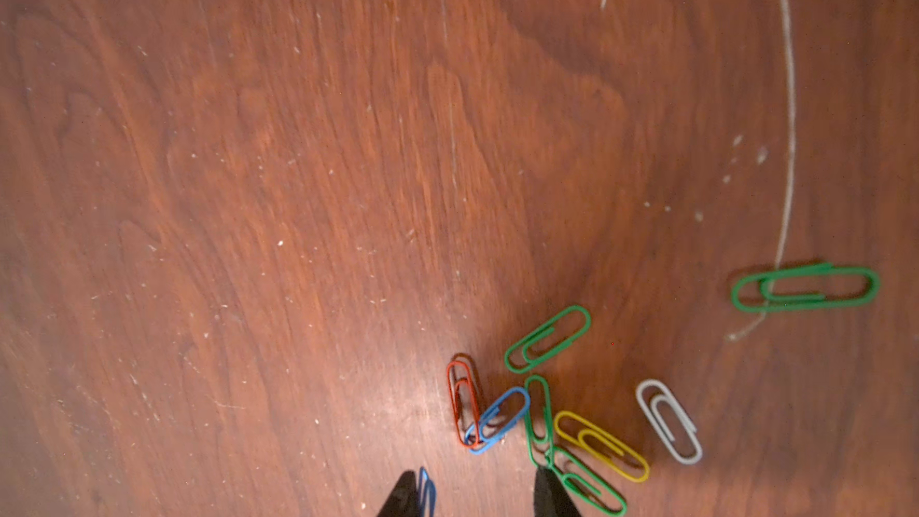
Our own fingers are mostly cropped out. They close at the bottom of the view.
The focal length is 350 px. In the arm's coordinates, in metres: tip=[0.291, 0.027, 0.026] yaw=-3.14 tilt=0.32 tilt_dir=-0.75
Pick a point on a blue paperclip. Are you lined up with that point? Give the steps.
Blue paperclip: pixel (489, 413)
Going straight down, the gripper lands at: (496, 446)
Gap right in the image: about -0.003 m
Gap up in the image: about 0.011 m
Image right, in the arm's axes = (cos(yaw), sin(yaw)) = (cos(-3.14), sin(-3.14)) = (-1.000, -0.002)
Image up, in the arm's axes = (-sin(yaw), cos(yaw)) = (0.002, -1.000)
Move = gap right * image right + gap up * image up = -0.003 * (-1.000, -0.002) + 0.011 * (0.002, -1.000) = (0.003, -0.011) m
Goal = tip + move = (0.291, 0.027) + (0.003, -0.011) = (0.294, 0.016) m
Length of the move = sqrt(0.003^2 + (-0.011)^2) = 0.011 m
Lined up (within 0.02 m)? 0.011 < 0.02, so yes
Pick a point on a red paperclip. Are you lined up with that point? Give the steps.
Red paperclip: pixel (454, 381)
Going straight down, the gripper lands at: (496, 446)
Gap right in the image: about -0.014 m
Gap up in the image: about 0.019 m
Image right, in the arm's axes = (cos(yaw), sin(yaw)) = (cos(-3.14), sin(-3.14)) = (-1.000, -0.002)
Image up, in the arm's axes = (-sin(yaw), cos(yaw)) = (0.002, -1.000)
Move = gap right * image right + gap up * image up = -0.014 * (-1.000, -0.002) + 0.019 * (0.002, -1.000) = (0.014, -0.019) m
Goal = tip + move = (0.291, 0.027) + (0.014, -0.019) = (0.305, 0.008) m
Length of the move = sqrt(0.014^2 + (-0.019)^2) = 0.024 m
Lined up (within 0.02 m)? 0.024 >= 0.02, so no
